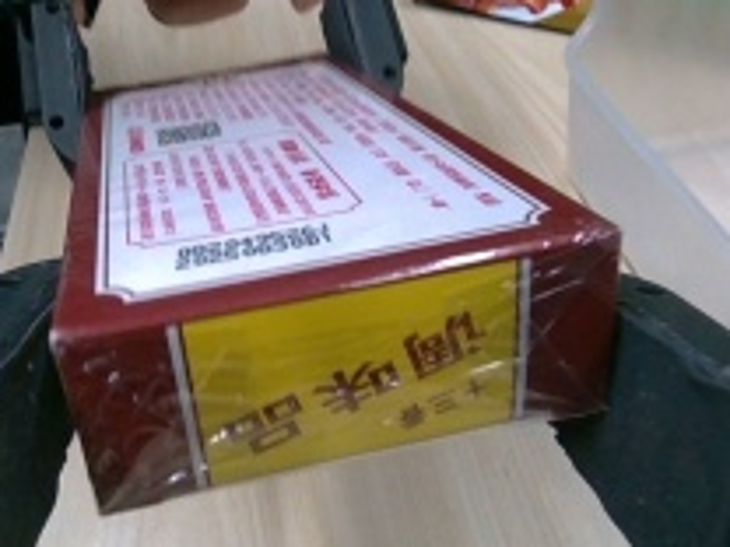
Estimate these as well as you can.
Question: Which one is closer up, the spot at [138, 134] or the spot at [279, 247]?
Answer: The spot at [279, 247].

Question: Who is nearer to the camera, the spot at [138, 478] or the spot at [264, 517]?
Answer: The spot at [138, 478].

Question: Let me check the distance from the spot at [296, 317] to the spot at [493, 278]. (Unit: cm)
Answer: 2 cm.

